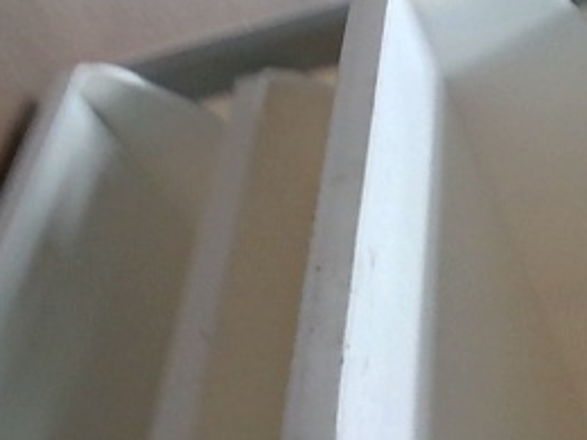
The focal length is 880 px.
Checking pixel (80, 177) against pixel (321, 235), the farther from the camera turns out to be pixel (80, 177).
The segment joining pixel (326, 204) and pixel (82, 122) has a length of 0.162 m.
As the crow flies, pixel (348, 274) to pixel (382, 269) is 0.040 m.
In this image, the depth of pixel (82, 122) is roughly 0.325 m.
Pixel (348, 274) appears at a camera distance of 0.176 m.
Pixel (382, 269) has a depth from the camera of 0.215 m.
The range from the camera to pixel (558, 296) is 0.316 m.
